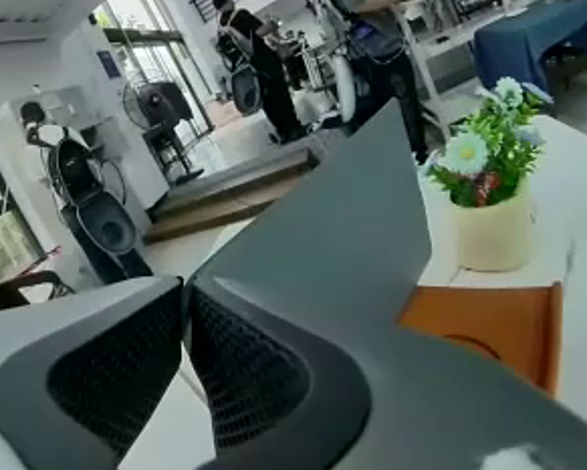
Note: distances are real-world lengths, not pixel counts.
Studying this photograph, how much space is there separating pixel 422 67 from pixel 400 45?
47.5 centimetres

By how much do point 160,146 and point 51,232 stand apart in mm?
2060

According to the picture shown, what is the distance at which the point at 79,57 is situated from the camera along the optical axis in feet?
9.07

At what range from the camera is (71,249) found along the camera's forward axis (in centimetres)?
234.9

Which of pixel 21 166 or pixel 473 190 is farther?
pixel 21 166

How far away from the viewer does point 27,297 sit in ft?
4.74

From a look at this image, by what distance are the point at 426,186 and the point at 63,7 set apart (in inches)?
153.61

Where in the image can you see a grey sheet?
(356, 212)

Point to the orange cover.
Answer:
(483,335)

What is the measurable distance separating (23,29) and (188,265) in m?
3.14

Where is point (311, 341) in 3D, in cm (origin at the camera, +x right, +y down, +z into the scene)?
(0.5, 2.6, 8.1)

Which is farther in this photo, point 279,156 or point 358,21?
point 279,156

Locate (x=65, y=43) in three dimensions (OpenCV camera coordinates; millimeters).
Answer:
(-2783, -2281, 2539)

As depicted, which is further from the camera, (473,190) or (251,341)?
(473,190)

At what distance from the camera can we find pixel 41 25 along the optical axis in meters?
2.10

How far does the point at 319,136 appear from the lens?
113.54 inches

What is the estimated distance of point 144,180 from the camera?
3037mm

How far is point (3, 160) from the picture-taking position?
1.92 meters

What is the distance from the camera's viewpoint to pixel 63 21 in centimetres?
217.8
